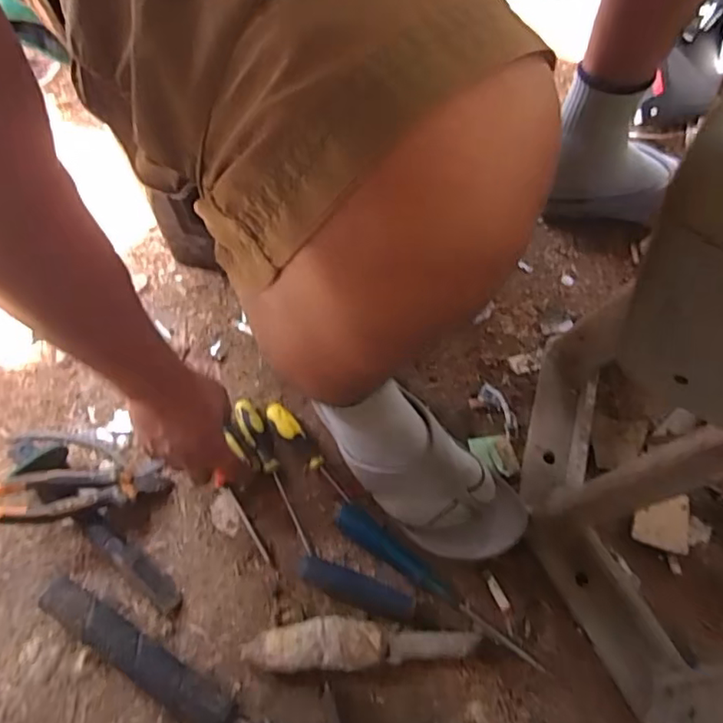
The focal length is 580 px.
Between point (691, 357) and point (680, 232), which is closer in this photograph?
point (680, 232)

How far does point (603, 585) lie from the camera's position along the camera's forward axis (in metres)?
0.560

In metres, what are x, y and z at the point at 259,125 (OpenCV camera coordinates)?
(-0.031, -0.071, 0.171)

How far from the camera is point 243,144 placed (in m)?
0.177

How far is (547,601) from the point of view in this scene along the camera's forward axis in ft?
1.876

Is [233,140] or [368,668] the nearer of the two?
[233,140]

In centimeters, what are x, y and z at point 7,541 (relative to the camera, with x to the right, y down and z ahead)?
(-34.9, 17.7, 57.5)

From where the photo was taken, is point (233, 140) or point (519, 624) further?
point (519, 624)

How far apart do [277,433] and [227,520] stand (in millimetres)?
101

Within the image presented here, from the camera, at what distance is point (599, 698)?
0.543 metres

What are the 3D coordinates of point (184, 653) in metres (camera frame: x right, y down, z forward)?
(-0.161, 0.265, 0.532)

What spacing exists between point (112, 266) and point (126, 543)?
0.315 m

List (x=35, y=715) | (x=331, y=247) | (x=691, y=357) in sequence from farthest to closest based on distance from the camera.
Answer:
(x=35, y=715) → (x=691, y=357) → (x=331, y=247)

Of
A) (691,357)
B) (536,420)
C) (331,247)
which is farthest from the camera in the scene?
(536,420)

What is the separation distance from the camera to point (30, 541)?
1.889 feet

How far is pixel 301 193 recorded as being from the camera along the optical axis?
0.565 ft

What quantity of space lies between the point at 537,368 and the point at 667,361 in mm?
434

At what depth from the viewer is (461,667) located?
54.5 centimetres

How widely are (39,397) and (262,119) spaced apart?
59.1 cm

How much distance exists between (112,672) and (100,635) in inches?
1.96

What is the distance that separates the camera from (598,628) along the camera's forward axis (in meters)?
0.553

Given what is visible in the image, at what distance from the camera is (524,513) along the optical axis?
0.571 m

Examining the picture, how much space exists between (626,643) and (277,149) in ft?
1.843
